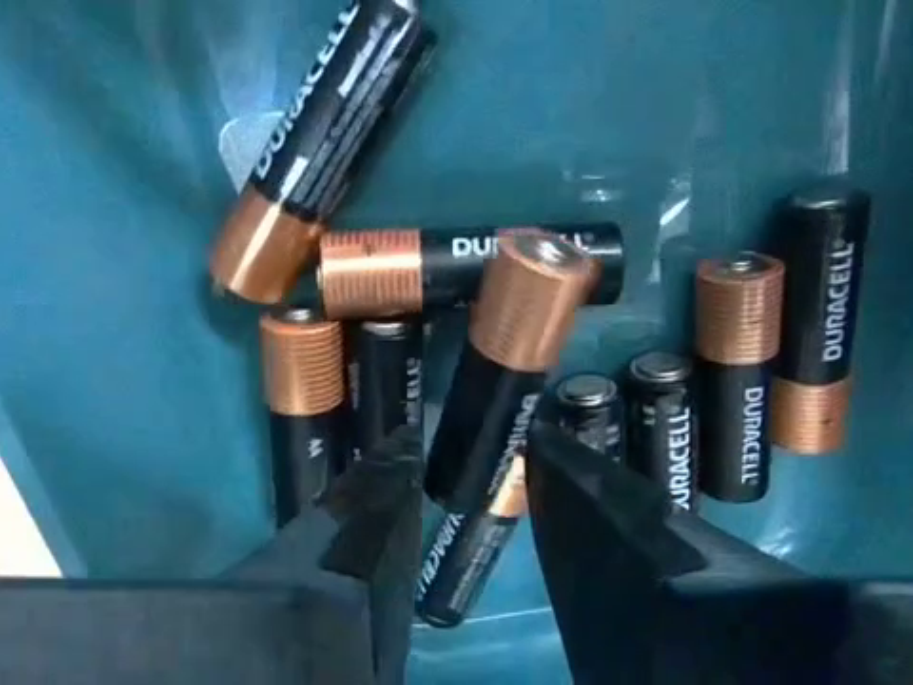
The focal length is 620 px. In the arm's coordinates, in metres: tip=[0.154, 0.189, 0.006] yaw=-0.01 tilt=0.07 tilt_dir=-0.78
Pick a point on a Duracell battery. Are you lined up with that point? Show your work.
Duracell battery: at (373, 54)
Where the gripper would land: (483, 455)
Gap right in the picture ≈ -0.018 m
Gap up in the picture ≈ 0.065 m
Picture right, in the arm's axes = (cos(yaw), sin(yaw)) = (cos(-0.01), sin(-0.01)) = (1.000, -0.010)
Picture up, in the arm's axes = (-sin(yaw), cos(yaw)) = (0.010, 1.000)
Move = gap right · picture right + gap up · picture up = -0.018 · (1.000, -0.010) + 0.065 · (0.010, 1.000) = (-0.017, 0.065) m
Goal = tip + move = (0.154, 0.189) + (-0.017, 0.065) = (0.137, 0.254) m
Length of the move = √((-0.017)² + 0.065²) = 0.067 m
Lined up (within 0.02 m)? 0.067 ≥ 0.02, so no
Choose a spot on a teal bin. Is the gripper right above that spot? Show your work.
Teal bin: at (602, 103)
Where the gripper would land: (483, 455)
Gap right in the picture ≈ 0.019 m
Gap up in the picture ≈ 0.058 m
Picture right, in the arm's axes = (cos(yaw), sin(yaw)) = (cos(-0.01), sin(-0.01)) = (1.000, -0.010)
Picture up, in the arm's axes = (-sin(yaw), cos(yaw)) = (0.010, 1.000)
Move = gap right · picture right + gap up · picture up = 0.019 · (1.000, -0.010) + 0.058 · (0.010, 1.000) = (0.020, 0.058) m
Goal = tip + move = (0.154, 0.189) + (0.020, 0.058) = (0.174, 0.247) m
Length of the move = √(0.020² + 0.058²) = 0.061 m
Lined up (within 0.02 m)? 0.061 ≥ 0.02, so no
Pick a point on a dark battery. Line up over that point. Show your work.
Dark battery: at (660, 421)
Where the gripper would land: (483, 455)
Gap right in the picture ≈ 0.034 m
Gap up in the picture ≈ 0.003 m
Picture right, in the arm's axes = (cos(yaw), sin(yaw)) = (cos(-0.01), sin(-0.01)) = (1.000, -0.010)
Picture up, in the arm's axes = (-sin(yaw), cos(yaw)) = (0.010, 1.000)
Move = gap right · picture right + gap up · picture up = 0.034 · (1.000, -0.010) + 0.003 · (0.010, 1.000) = (0.034, 0.003) m
Goal = tip + move = (0.154, 0.189) + (0.034, 0.003) = (0.188, 0.192) m
Length of the move = √(0.034² + 0.003²) = 0.034 m
Lined up to begin with (within 0.02 m)? 0.034 ≥ 0.02, so no
